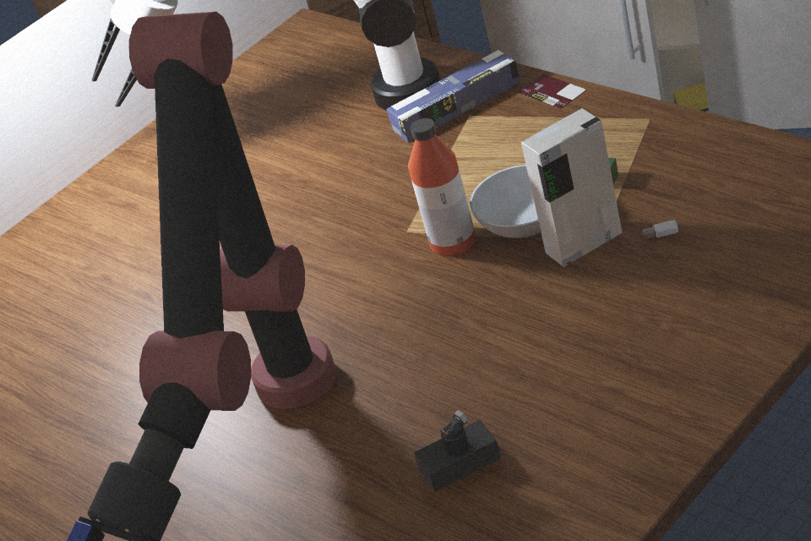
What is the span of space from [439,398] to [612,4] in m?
1.449

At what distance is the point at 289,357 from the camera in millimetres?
1962

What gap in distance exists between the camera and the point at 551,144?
6.502 feet

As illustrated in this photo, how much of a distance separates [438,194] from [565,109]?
0.347m

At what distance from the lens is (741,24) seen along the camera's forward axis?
130.87 inches

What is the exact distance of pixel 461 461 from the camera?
71.65 inches

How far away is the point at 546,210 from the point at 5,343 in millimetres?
753

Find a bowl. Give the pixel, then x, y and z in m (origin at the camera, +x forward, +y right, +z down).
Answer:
[506, 204], at (2.193, 0.134, -0.088)

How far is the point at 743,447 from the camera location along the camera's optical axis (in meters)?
2.800

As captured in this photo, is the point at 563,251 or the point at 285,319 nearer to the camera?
the point at 285,319

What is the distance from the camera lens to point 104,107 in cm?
250.5

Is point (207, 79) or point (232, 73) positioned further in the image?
point (232, 73)

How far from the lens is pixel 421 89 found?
241.9 cm

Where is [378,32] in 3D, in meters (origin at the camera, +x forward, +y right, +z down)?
(2.360, -0.038, -0.339)

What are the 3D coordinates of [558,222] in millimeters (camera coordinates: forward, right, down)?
(2038, 189, -59)

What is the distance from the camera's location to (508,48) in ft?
11.376

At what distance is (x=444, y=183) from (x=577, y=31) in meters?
1.301

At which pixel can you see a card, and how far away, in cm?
(552, 91), 239.1 cm
